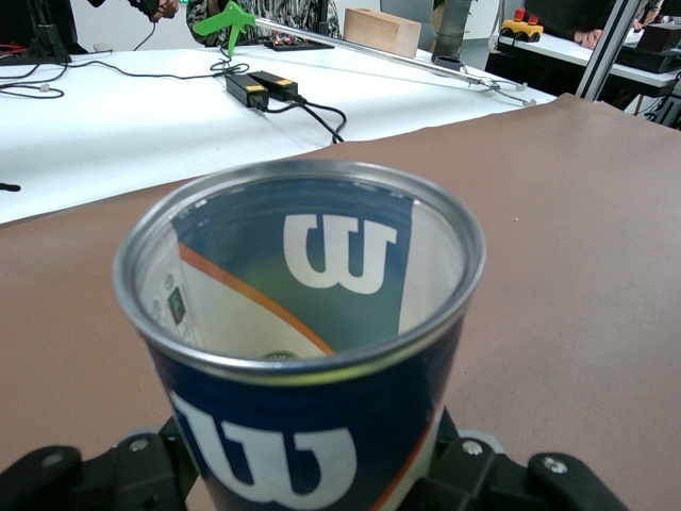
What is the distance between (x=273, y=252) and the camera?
13.4 cm

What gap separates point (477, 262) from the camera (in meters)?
0.09

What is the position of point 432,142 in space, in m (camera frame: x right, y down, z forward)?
(0.146, -0.194, 0.677)

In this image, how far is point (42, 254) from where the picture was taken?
0.38m

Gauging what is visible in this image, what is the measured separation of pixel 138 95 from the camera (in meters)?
0.74

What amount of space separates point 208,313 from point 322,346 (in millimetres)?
44

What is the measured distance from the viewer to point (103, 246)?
39.2 centimetres

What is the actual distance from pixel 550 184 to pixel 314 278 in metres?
0.56

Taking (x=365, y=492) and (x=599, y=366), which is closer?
(x=365, y=492)

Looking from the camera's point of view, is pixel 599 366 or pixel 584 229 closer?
pixel 599 366

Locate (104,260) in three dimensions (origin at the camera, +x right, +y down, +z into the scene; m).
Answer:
(-0.220, 0.000, 0.378)

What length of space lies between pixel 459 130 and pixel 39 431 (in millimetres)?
707

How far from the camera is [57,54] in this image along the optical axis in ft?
2.77

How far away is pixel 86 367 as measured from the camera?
289 millimetres

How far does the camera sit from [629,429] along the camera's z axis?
0.29 meters

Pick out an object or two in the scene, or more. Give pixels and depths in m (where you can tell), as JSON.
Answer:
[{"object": "white table", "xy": [129, 116], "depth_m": 0.658}, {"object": "can", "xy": [308, 351]}]

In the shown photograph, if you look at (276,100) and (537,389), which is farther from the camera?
(276,100)
